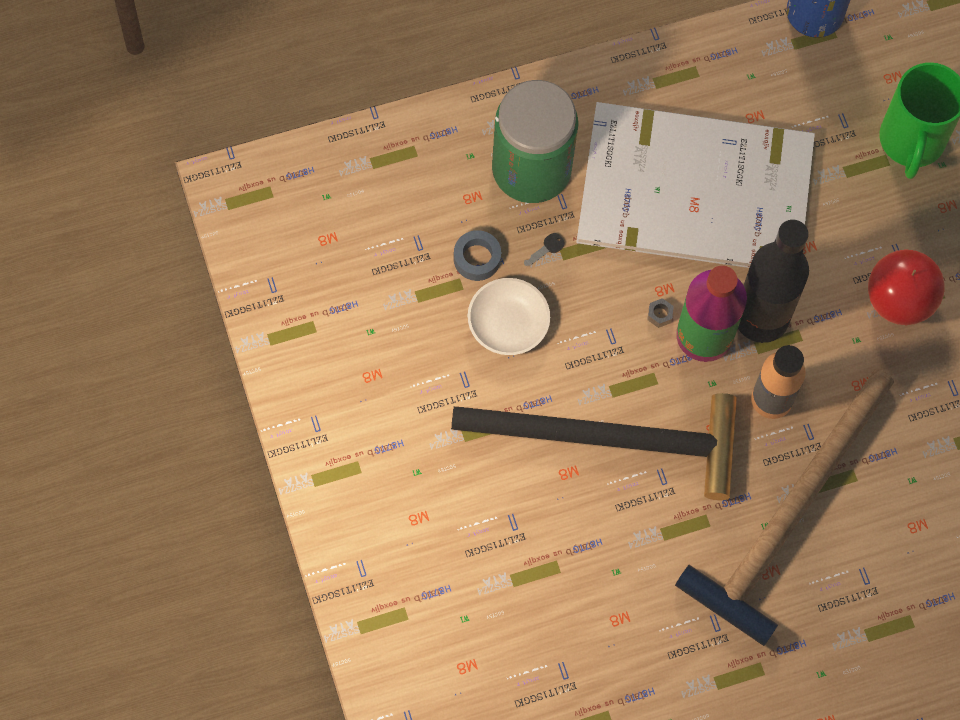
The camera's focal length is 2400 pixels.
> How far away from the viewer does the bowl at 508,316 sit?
2.58m
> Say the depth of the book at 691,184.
2.63m
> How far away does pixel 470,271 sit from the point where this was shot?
2.58m
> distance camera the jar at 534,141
2.50m
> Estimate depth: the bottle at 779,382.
2.46m
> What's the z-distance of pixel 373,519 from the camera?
2.50m
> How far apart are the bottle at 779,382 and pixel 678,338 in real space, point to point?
0.15m
